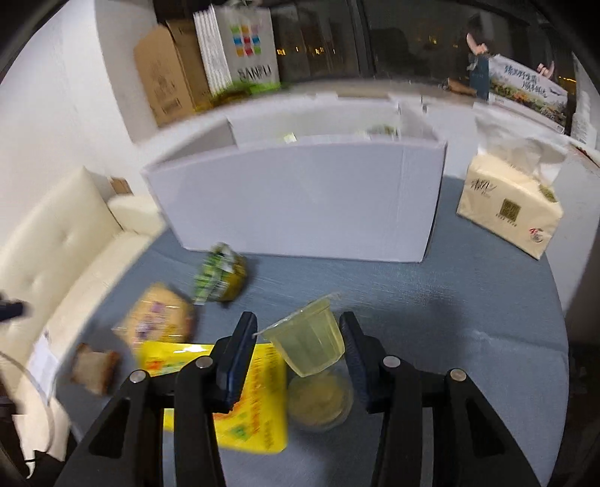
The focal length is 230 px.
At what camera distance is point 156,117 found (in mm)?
645

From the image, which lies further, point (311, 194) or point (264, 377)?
point (311, 194)

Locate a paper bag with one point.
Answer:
(244,49)

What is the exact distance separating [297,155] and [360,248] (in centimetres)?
10.2

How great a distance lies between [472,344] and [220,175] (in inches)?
9.92

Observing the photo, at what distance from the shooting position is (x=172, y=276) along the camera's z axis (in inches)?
9.88

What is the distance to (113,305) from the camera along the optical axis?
236 millimetres

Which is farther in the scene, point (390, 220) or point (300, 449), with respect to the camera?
point (390, 220)

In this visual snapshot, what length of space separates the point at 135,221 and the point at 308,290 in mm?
972

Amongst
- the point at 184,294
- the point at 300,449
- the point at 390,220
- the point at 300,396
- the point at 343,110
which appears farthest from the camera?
the point at 343,110

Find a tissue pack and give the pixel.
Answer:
[510,210]

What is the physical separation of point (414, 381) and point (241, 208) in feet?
0.620

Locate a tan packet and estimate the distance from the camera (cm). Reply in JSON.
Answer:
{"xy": [159, 318], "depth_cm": 18.4}

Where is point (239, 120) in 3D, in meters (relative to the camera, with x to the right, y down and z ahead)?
(-0.092, -0.231, 0.325)

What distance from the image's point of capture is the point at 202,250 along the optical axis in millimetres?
271

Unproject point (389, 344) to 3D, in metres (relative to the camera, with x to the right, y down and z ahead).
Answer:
(0.071, 0.064, 0.155)

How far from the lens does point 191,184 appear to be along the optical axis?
194 millimetres

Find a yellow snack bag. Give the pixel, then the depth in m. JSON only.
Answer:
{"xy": [264, 399], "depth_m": 0.135}

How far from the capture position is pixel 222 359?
0.078 metres

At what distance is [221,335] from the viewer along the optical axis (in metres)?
0.187

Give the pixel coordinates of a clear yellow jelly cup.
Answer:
[308,343]

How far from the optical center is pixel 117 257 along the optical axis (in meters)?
0.794

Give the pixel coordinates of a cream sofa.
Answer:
[60, 255]
